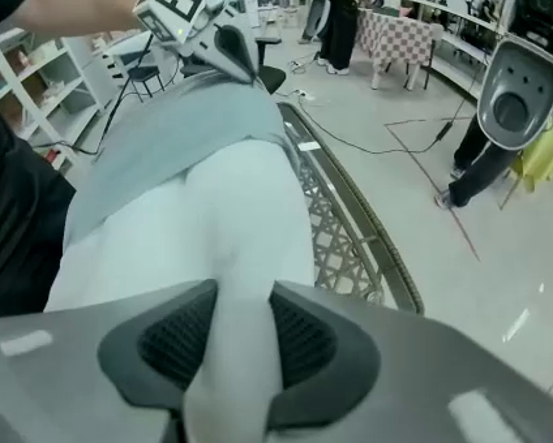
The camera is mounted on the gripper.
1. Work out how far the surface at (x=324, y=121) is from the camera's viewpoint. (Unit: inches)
60.7 inches
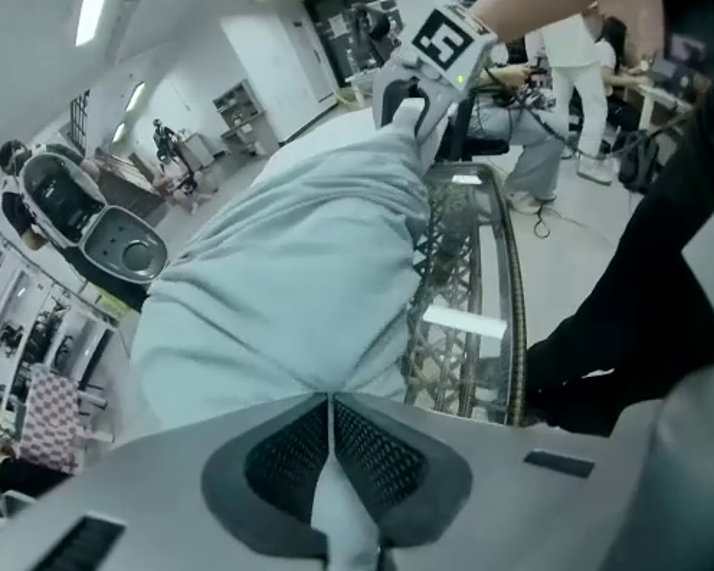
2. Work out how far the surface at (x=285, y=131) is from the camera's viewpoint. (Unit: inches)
124.0 inches
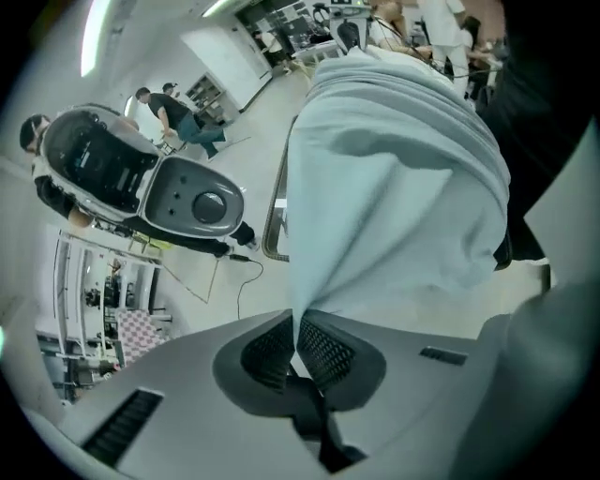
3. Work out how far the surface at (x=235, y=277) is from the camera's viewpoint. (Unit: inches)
48.8 inches
